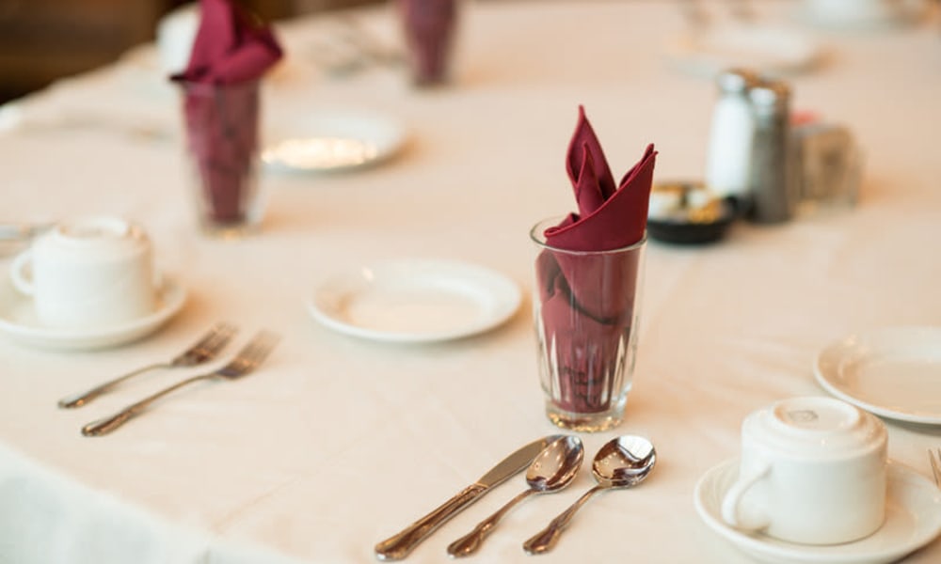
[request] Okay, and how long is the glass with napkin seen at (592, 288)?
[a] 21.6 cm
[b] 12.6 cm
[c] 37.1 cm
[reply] [a] 21.6 cm
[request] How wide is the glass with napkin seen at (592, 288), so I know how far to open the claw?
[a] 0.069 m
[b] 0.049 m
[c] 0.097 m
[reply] [a] 0.069 m
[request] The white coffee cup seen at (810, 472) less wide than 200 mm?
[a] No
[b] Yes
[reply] [b] Yes
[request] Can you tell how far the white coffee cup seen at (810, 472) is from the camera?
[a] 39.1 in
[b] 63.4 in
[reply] [a] 39.1 in
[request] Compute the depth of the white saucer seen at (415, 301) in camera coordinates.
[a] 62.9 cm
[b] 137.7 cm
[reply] [b] 137.7 cm
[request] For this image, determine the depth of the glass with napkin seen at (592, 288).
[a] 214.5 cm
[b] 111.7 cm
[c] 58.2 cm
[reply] [b] 111.7 cm
